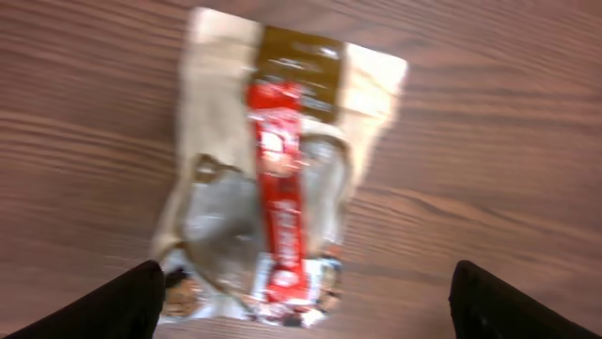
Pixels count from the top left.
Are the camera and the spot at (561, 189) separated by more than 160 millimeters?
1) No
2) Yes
2
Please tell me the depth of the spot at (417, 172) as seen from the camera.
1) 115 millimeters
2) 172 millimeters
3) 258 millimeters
3
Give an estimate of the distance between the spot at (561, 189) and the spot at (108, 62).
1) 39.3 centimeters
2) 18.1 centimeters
1
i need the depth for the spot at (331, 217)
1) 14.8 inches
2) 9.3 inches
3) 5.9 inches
2
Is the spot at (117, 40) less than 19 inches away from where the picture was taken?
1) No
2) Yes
2
